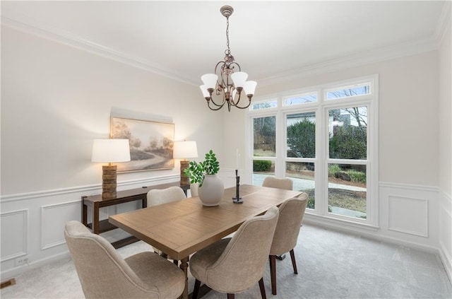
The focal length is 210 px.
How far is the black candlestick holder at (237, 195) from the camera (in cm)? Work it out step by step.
Opposite edges: (235, 169), (239, 203)
Actual span ≈ 37.1 cm
Span in the image = √((239 − 235)² + (203 − 169)²) = 34 px
Depth = focal length × actual span ÷ span in the image = 210 × 37.1 ÷ 34 = 229.1 cm
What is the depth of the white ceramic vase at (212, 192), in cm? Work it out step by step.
Opposite edges: (210, 174), (210, 206)
Actual span ≈ 31.0 cm
Span in the image = 206 − 174 = 32 px
Depth = focal length × actual span ÷ span in the image = 210 × 31.0 ÷ 32 = 203.4 cm
